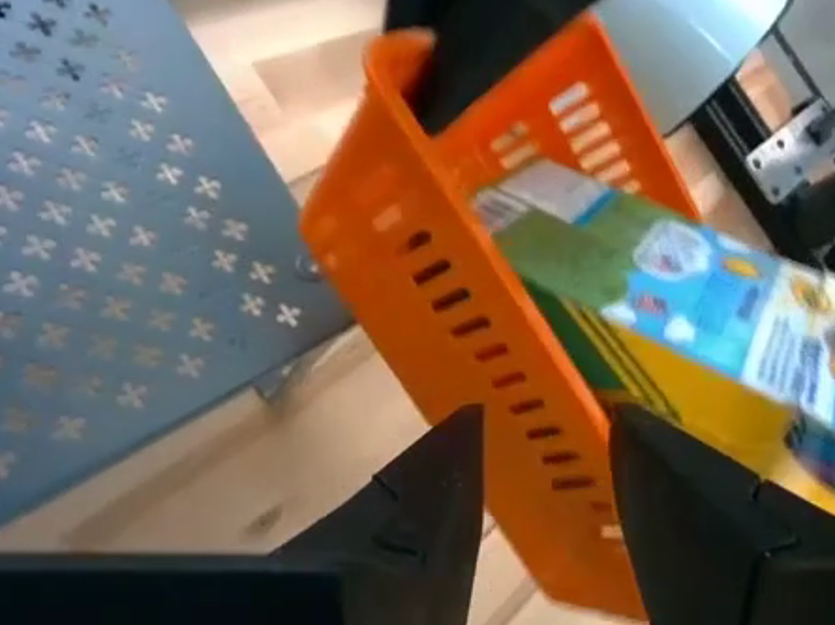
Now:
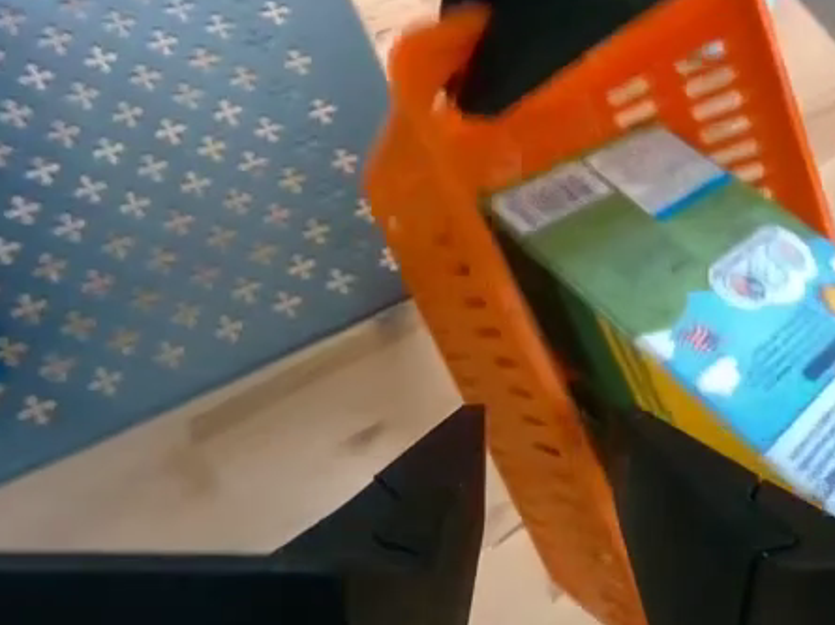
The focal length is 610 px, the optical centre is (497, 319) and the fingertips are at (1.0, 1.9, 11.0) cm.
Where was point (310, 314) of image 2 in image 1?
[214, 374]
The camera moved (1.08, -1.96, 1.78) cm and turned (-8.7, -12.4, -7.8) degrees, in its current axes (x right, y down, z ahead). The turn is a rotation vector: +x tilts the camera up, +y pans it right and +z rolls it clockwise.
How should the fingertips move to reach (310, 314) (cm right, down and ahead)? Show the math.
Match in image 1: (214, 374)
Lens distortion: small
With the camera's turn undone = (214, 374) rotated by (8.7, 12.4, 7.8) degrees = (363, 253)
Shift in y = 253 - 314 = -61 px
Pixels from centre = 253 - 319 = -66 px
Depth = (focal length * move down - pixels from centre * move ahead) / shift = (610 * (-1.96) - (-66) * 1.78) / (-61) = (-1195.6 - (-117.48)) / (-61) = -1078.12 / (-61) = 17.7 cm
Right of the camera = (x - centre x) * depth / focal length = (310 - 497) * 17.7 / 610 = -5.4 cm
Down from the camera = (y - centre y) * depth / focal length = (314 - 319) * 17.7 / 610 = -0.1 cm
From the fingertips = (right, down, depth) - fingertips = (-5.4, -0.1, 17.7) - (1.0, 1.9, 11.0) = (-6.4, -2.0, 6.7) cm
Would closing now pinch that exact spot? no
